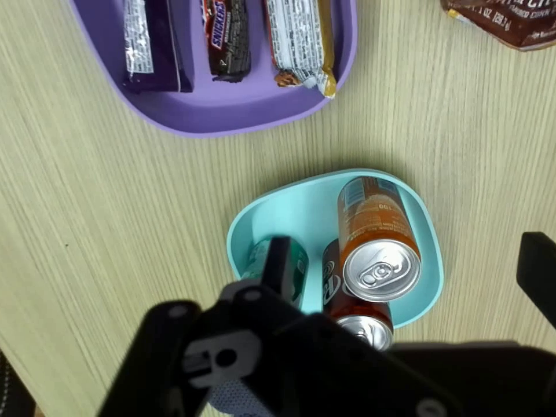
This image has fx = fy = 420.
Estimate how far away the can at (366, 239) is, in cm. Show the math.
True span ~ 5.2 cm
Endpoints: (340, 241), (413, 236)
Apparent span = sqrt((413 - 340)**2 + (241 - 236)**2) = 73 px
Depth = focal length * true span / apparent span = 420 * 5.2 / 73 = 29.9 cm
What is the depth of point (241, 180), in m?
0.38
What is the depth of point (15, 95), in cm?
34.2
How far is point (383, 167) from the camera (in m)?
0.37
